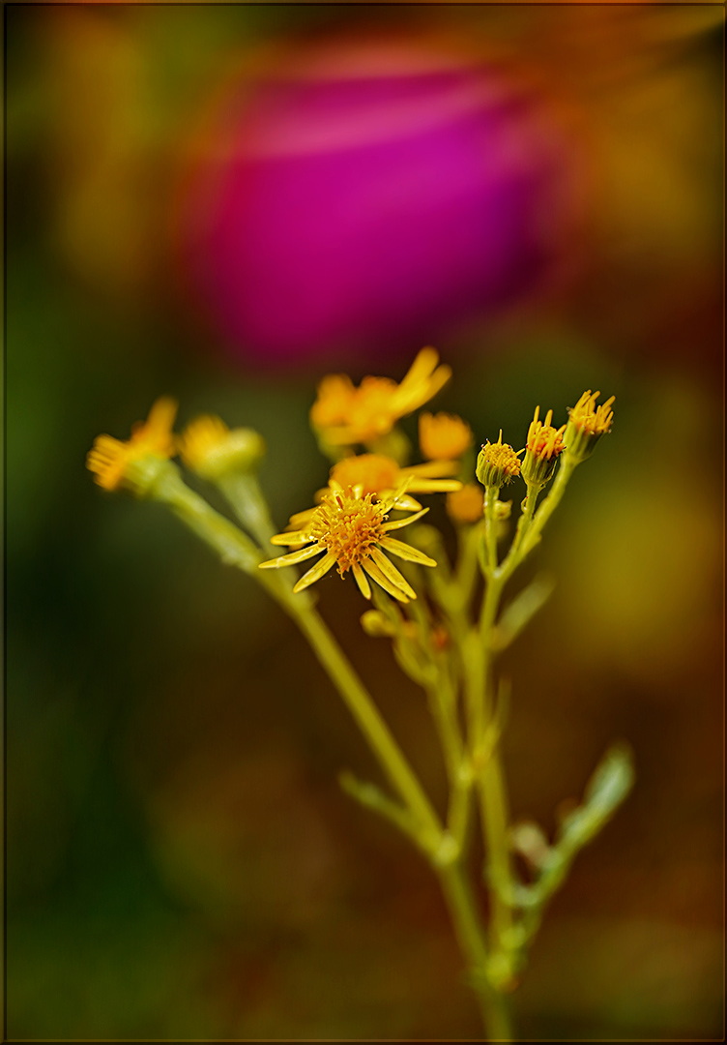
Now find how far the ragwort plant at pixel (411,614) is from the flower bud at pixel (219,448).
approx 0.040 m
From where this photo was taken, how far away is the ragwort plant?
Close to 0.160 m.
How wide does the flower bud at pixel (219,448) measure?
About 0.008 m across.
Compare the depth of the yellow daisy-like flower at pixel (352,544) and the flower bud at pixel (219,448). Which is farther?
That would be the flower bud.
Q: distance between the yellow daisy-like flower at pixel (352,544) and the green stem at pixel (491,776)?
Approximately 0.046 m.
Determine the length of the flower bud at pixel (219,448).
close to 0.012 m
